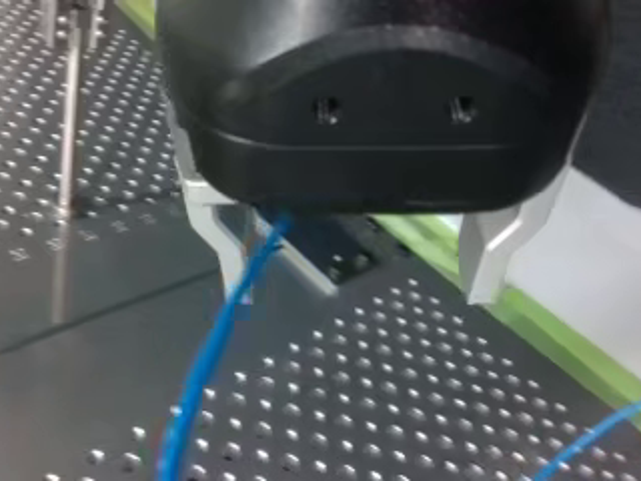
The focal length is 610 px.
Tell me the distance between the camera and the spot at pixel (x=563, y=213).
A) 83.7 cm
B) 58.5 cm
B
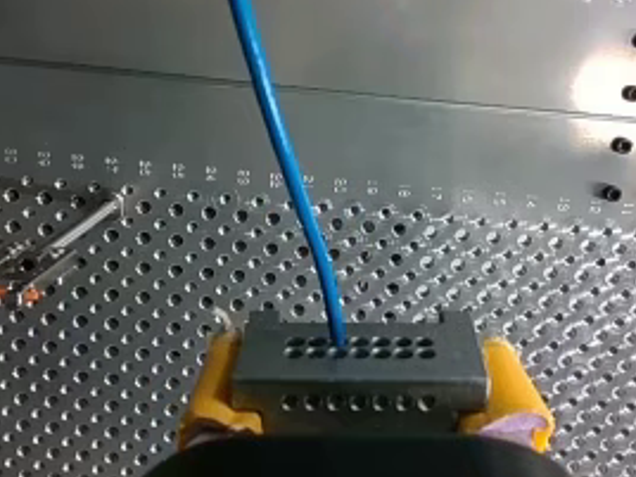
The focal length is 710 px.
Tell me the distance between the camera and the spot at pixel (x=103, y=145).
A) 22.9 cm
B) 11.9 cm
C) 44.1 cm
C
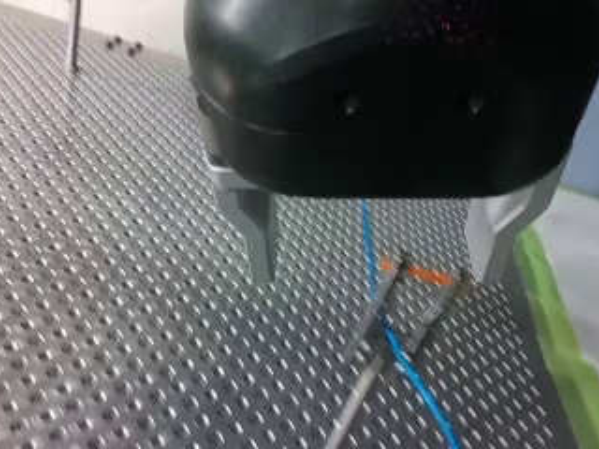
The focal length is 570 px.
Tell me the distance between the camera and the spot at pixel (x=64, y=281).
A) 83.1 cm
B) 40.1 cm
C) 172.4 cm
B
